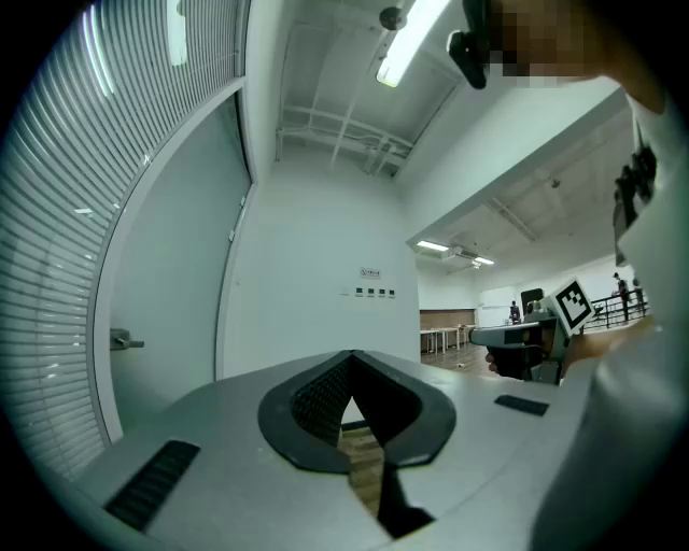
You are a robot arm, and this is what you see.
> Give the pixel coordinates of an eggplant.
The camera can't see the eggplant from here.
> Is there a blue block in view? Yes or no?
No
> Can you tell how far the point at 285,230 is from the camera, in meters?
Approximately 1.5 m
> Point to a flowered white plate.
I can't tell, because I don't see any flowered white plate.
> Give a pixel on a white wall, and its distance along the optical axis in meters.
324,215, 1.7 m
